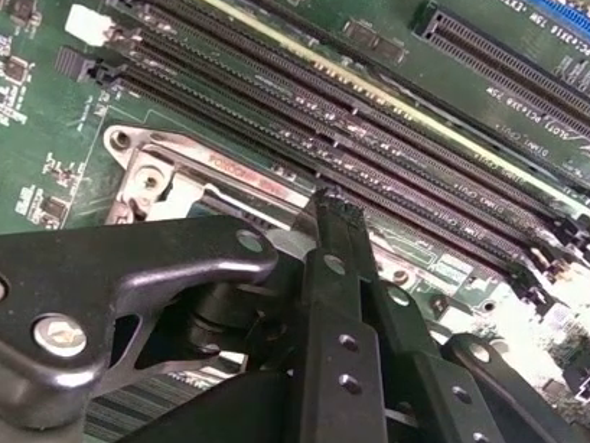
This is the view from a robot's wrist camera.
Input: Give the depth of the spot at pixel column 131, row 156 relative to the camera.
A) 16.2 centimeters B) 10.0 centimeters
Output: A) 16.2 centimeters
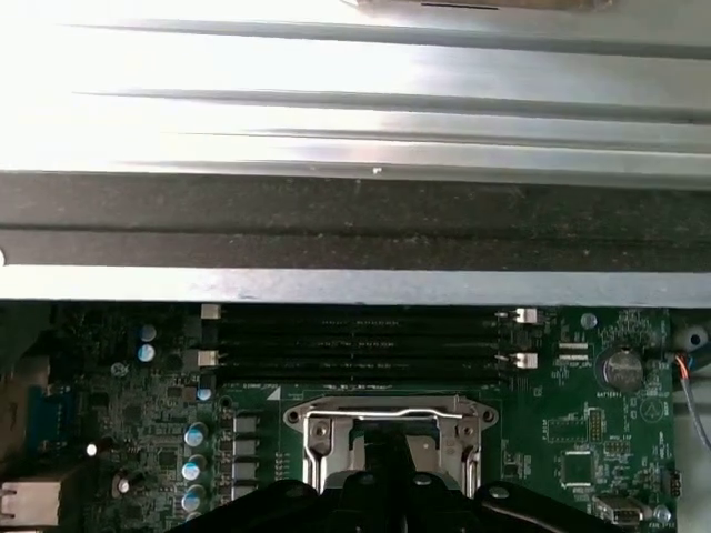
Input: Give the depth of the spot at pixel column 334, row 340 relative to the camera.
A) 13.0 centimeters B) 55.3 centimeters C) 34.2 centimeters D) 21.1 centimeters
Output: D) 21.1 centimeters
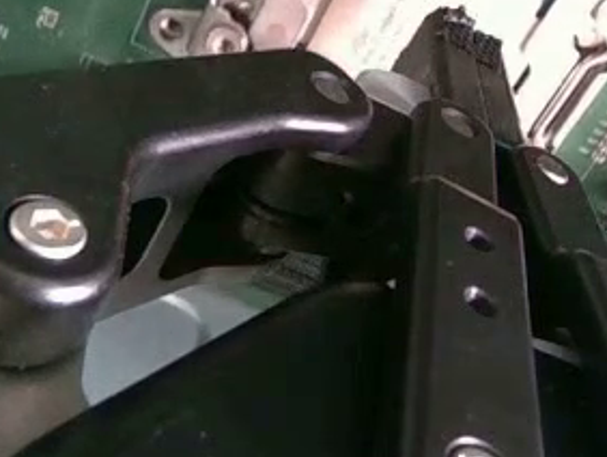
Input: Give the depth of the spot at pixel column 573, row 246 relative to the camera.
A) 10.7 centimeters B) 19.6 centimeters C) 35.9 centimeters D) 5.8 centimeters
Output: A) 10.7 centimeters
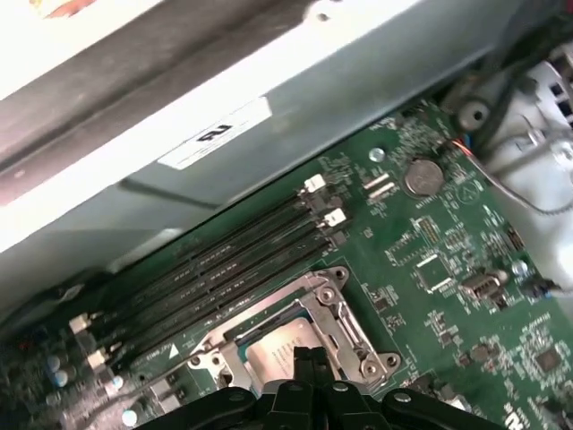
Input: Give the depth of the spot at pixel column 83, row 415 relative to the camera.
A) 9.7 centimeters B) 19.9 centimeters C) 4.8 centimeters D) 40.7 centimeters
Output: B) 19.9 centimeters
